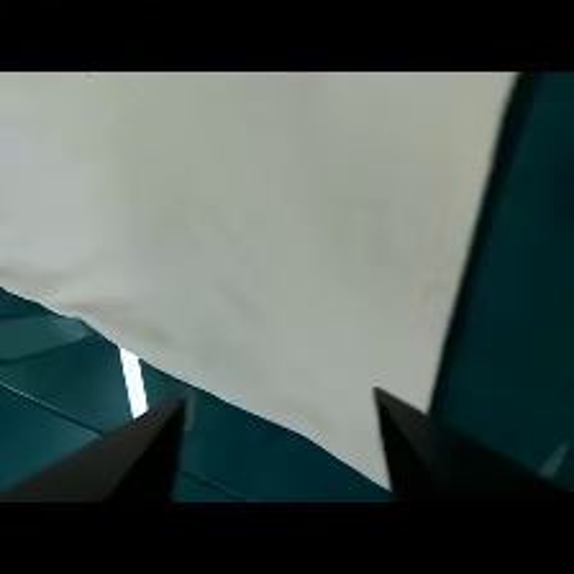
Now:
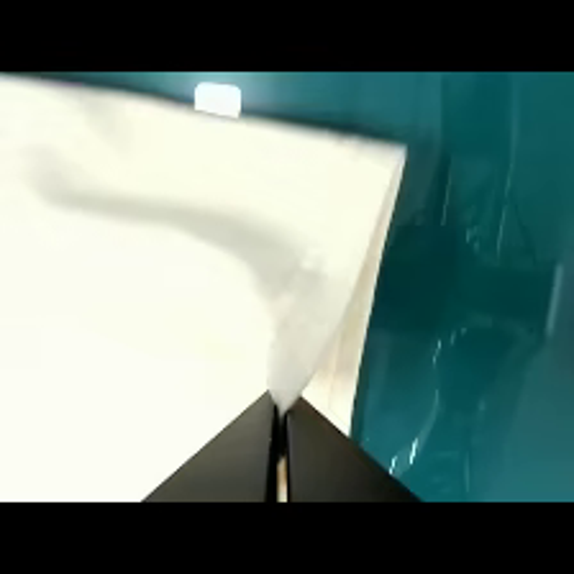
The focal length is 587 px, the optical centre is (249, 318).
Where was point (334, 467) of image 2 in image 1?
on the gripper
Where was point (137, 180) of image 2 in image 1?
out of view
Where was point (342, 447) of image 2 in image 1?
on the gripper
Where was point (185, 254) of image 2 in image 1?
out of view
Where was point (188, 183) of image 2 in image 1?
out of view
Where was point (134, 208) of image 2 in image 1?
out of view
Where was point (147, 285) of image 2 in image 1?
out of view
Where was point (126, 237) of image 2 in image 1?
out of view
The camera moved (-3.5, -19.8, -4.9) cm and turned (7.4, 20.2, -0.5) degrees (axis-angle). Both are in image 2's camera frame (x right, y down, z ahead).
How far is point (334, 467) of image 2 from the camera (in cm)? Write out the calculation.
Match in image 1: it moves with the camera, so can't triangulate
Estimated depth ≈ 11.9 cm
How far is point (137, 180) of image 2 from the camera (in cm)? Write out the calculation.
Match in image 1: out of view, so can't triangulate
Estimated depth ≈ 23.2 cm
